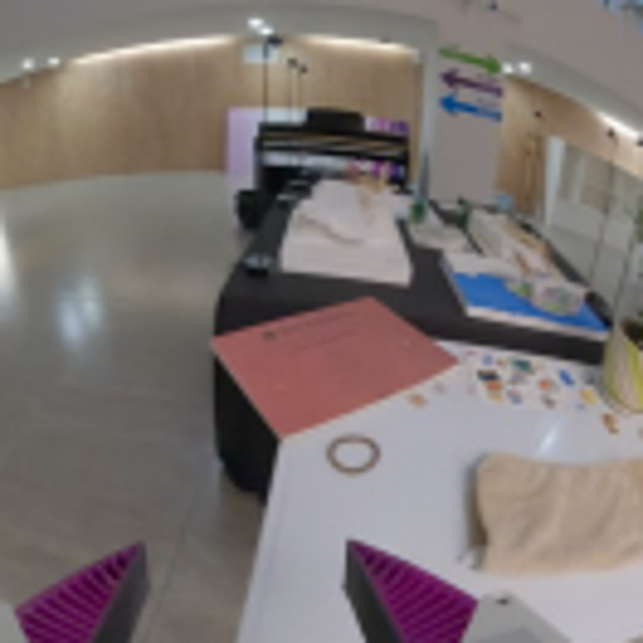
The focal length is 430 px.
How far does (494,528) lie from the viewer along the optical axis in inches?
17.13

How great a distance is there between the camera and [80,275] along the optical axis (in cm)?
271.5

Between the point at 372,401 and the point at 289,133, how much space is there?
3.54 metres

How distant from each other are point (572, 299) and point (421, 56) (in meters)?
5.02

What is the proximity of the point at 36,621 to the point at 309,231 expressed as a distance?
3.718ft

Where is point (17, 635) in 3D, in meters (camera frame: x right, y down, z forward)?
(-0.070, 0.073, 0.060)

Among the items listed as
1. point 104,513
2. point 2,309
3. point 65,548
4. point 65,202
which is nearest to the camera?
point 65,548

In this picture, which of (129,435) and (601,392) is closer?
(601,392)

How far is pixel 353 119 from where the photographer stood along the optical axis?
11.983ft

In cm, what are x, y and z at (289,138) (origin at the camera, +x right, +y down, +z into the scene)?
(-22.6, -167.7, 363.9)

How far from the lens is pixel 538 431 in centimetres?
63.6

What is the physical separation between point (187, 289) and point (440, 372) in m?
2.18

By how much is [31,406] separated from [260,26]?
15.276 feet

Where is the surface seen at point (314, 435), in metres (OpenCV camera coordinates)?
(-0.008, 0.157, 0.579)

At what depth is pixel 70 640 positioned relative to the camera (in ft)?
0.22

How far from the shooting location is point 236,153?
5.33 meters

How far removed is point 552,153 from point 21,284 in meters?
6.34

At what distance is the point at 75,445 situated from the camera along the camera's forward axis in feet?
4.72

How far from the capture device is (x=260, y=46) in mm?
4672

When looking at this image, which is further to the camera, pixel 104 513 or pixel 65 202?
pixel 65 202

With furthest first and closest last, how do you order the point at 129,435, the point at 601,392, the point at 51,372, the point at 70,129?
the point at 70,129 > the point at 51,372 > the point at 129,435 > the point at 601,392

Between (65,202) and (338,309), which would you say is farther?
(65,202)

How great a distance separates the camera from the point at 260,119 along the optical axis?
5117 mm
